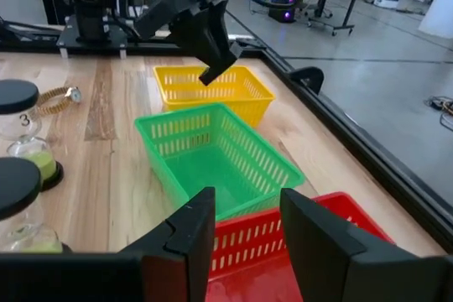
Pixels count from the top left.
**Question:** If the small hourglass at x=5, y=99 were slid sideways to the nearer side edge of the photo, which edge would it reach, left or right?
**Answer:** left

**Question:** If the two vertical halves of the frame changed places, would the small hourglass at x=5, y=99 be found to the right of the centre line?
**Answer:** yes

